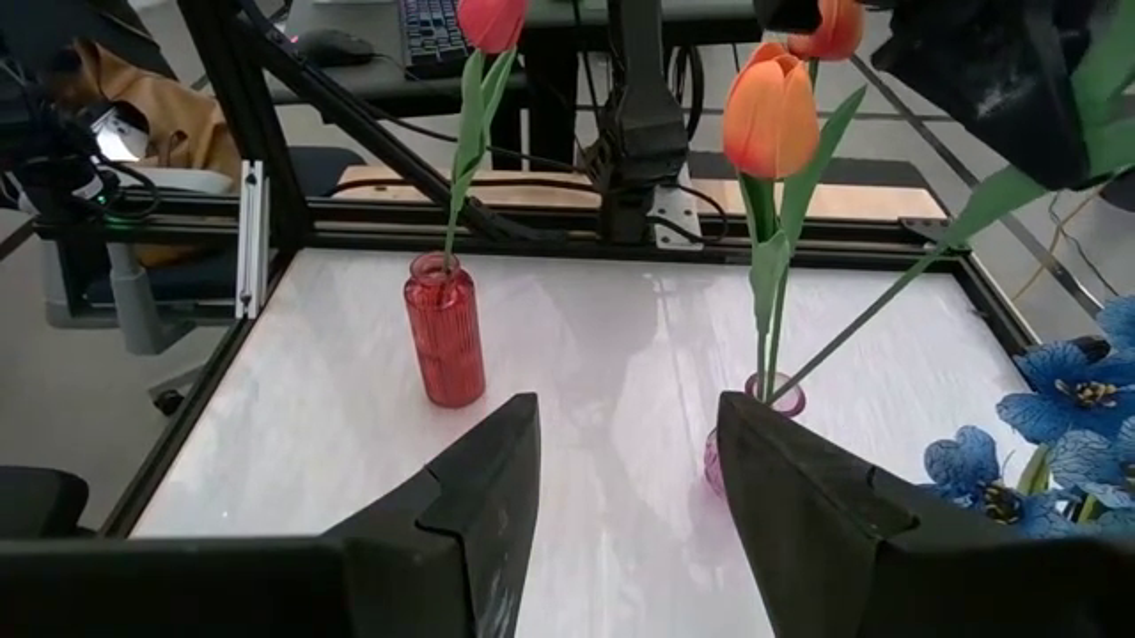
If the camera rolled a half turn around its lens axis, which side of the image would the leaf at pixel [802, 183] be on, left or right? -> Left
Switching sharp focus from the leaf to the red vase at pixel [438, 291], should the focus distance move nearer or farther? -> Farther
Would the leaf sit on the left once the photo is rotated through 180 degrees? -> Yes
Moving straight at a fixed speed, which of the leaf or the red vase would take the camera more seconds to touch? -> The red vase
